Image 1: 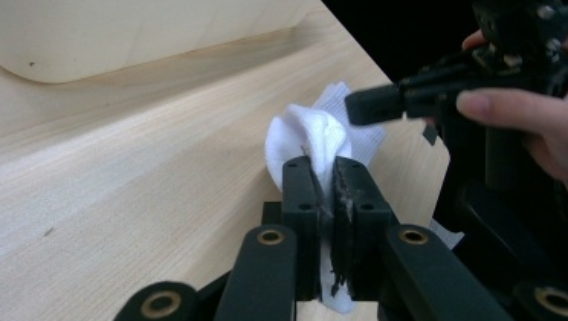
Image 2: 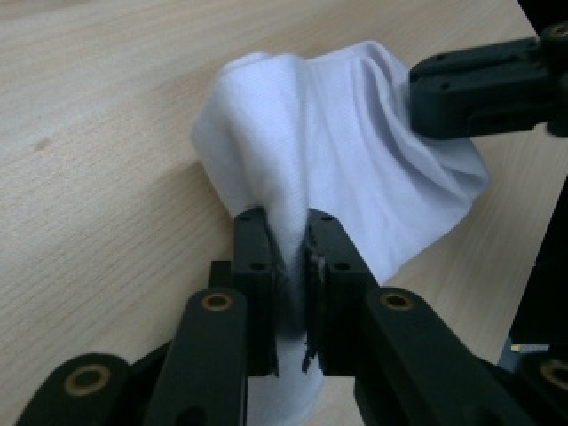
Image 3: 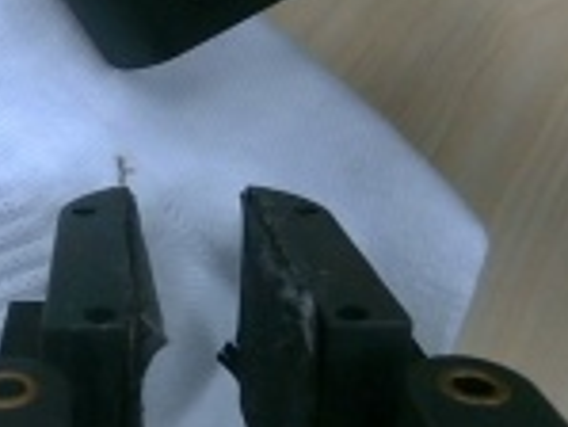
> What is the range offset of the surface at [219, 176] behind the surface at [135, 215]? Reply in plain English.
Relative to the camera, the surface at [219, 176] is deeper than the surface at [135, 215] by 2.2 cm.
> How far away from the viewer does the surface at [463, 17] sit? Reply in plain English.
The distance from the camera to the surface at [463, 17] is 24.3 cm.
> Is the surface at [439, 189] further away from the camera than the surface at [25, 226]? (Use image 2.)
yes
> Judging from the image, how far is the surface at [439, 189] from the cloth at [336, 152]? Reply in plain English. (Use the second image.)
The 3D distance between the surface at [439, 189] and the cloth at [336, 152] comes to 4.9 cm.
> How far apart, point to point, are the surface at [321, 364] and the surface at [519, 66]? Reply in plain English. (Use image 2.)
Going straight from the surface at [321, 364] to the surface at [519, 66] covers 11.7 cm.
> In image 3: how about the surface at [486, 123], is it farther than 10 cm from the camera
yes
